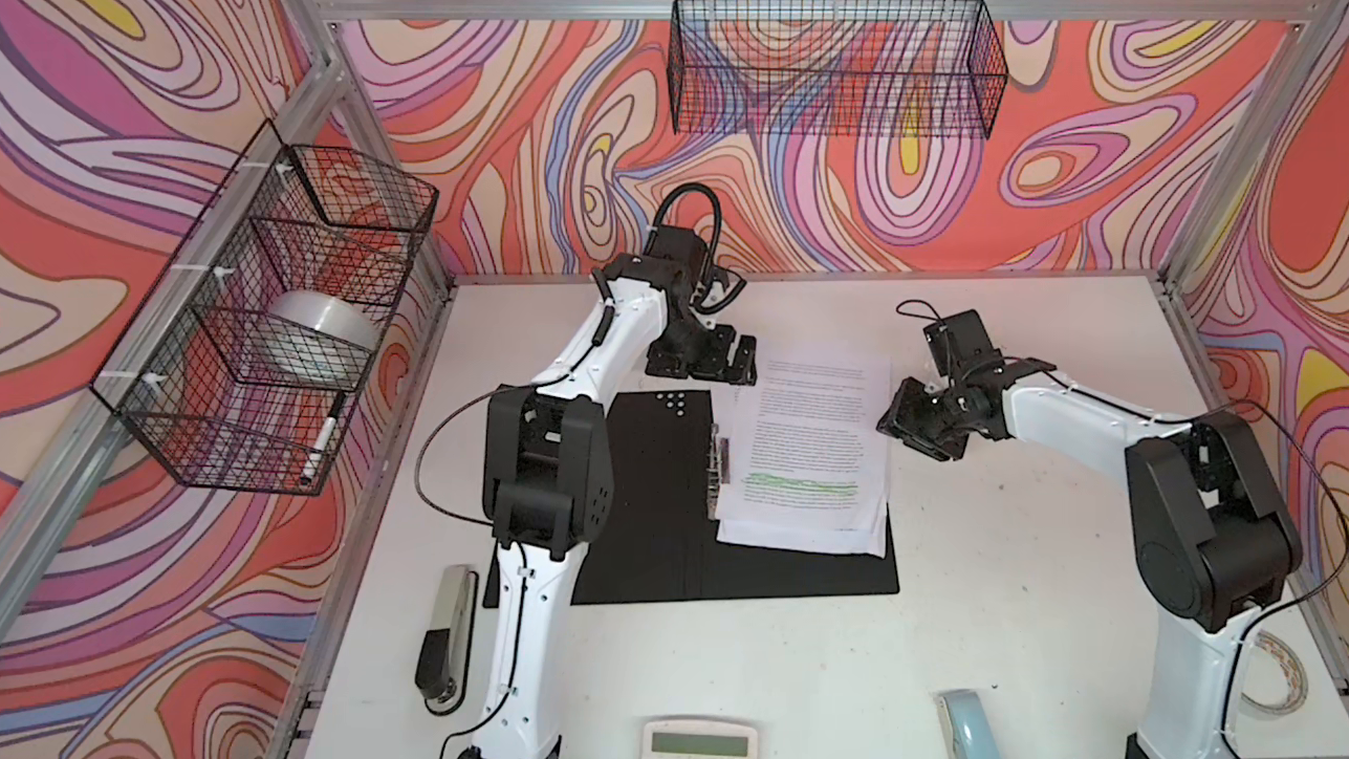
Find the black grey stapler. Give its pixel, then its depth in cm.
(440, 669), 79.7 cm
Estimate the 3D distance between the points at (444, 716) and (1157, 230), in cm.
120.3
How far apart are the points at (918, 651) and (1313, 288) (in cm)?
66.0
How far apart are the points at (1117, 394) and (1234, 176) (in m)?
0.363
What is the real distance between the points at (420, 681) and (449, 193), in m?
0.689
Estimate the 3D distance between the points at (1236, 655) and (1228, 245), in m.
0.771
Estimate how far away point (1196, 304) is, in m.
1.239
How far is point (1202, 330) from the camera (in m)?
1.231
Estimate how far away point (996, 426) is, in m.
0.751
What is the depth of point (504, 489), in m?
0.629
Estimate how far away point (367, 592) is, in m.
0.904
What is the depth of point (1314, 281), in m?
0.949
